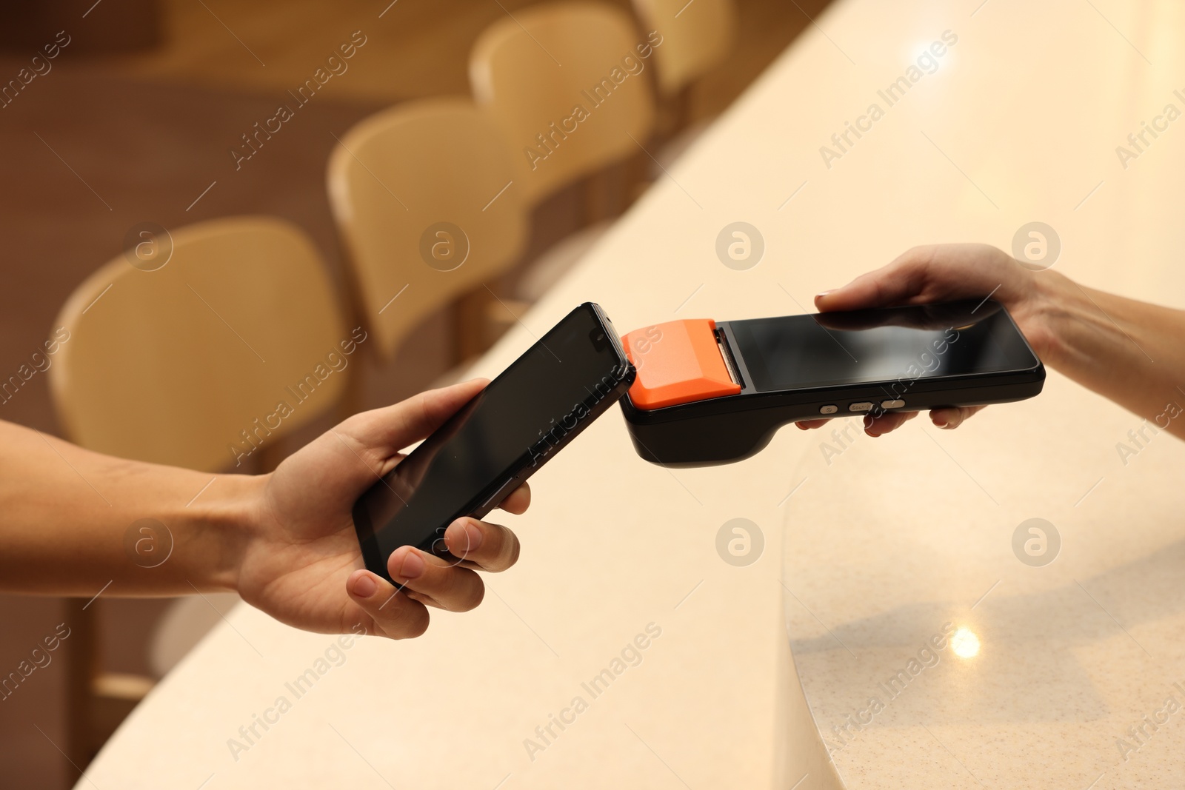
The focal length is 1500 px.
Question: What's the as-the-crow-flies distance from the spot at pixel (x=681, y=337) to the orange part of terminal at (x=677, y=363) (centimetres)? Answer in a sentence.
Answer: The spot at pixel (x=681, y=337) and the orange part of terminal at (x=677, y=363) are 2.1 centimetres apart.

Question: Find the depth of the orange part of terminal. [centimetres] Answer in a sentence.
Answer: Relative to the camera, the orange part of terminal sits at a depth of 73.7 centimetres.

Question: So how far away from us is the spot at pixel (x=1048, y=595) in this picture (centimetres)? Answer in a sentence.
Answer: The spot at pixel (x=1048, y=595) is at a depth of 75.5 centimetres.

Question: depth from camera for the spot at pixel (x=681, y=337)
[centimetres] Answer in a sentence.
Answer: The spot at pixel (x=681, y=337) has a depth from the camera of 75.3 centimetres.

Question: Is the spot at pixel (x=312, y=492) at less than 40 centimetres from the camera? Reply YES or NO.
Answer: NO

